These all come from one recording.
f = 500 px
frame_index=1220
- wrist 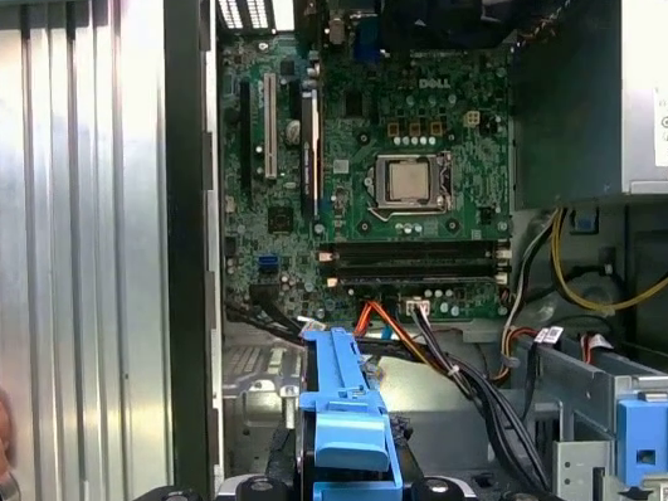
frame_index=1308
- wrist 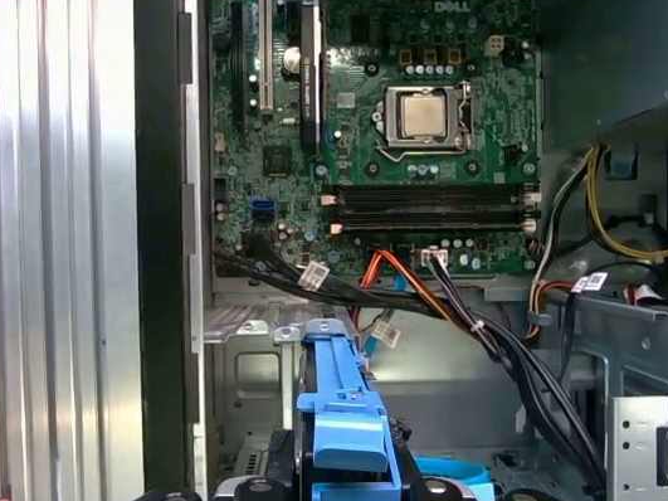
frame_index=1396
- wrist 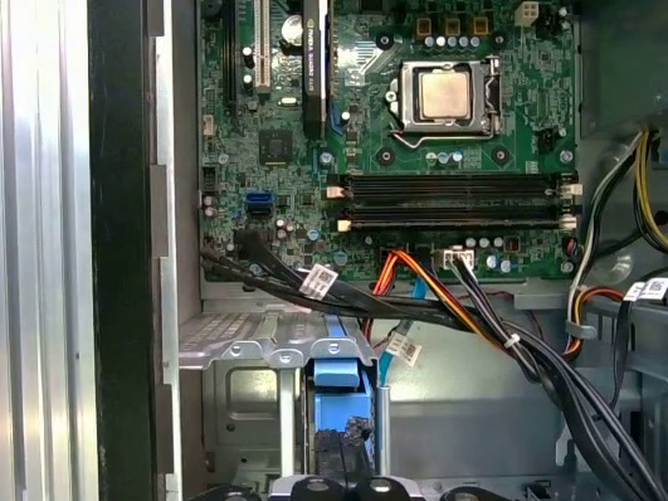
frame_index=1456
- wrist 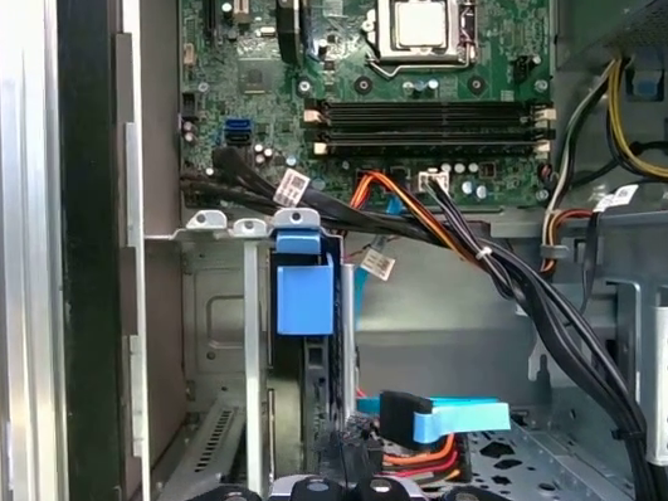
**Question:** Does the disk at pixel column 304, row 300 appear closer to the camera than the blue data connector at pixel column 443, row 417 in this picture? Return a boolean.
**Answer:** False

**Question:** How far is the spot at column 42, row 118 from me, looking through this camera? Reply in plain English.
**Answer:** The spot at column 42, row 118 sits about 335 mm away.

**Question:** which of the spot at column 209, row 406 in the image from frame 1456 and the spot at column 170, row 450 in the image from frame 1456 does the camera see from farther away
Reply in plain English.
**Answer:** It's the spot at column 209, row 406 in the image from frame 1456.

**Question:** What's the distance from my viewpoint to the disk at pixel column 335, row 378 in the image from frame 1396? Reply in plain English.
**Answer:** Maybe 180 mm.

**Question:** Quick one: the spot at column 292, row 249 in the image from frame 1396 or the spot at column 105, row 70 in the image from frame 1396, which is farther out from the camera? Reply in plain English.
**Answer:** The spot at column 292, row 249 in the image from frame 1396 is more distant.

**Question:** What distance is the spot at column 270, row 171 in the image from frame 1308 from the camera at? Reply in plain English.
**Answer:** Estimated at 369 mm.

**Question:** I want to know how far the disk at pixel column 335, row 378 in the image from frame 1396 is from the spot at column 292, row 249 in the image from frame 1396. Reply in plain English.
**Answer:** Estimated: 151 mm.

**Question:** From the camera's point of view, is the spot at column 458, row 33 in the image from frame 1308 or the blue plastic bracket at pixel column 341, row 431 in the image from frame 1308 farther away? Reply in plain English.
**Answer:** That's the spot at column 458, row 33 in the image from frame 1308.

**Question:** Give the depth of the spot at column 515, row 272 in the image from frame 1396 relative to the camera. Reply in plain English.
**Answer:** I'd say 331 mm.

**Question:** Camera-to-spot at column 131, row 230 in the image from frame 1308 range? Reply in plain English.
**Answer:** That's 383 mm.

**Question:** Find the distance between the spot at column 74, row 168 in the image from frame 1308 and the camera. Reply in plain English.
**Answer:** It's about 380 mm away.

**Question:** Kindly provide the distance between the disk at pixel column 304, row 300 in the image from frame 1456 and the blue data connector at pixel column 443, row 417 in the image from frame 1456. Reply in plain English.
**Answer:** Estimated: 69 mm.

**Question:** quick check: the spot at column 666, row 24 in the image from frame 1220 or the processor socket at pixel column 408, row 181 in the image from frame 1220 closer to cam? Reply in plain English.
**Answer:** The spot at column 666, row 24 in the image from frame 1220 is in front.

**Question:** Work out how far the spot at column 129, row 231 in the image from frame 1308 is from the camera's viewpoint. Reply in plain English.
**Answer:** The depth is 383 mm.

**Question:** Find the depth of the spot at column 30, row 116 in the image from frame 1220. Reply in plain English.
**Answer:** Looks like 425 mm.

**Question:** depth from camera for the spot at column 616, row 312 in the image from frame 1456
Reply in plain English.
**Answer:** The camera is 342 mm from the spot at column 616, row 312 in the image from frame 1456.

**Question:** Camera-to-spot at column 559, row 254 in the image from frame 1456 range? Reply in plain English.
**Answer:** Maybe 307 mm.

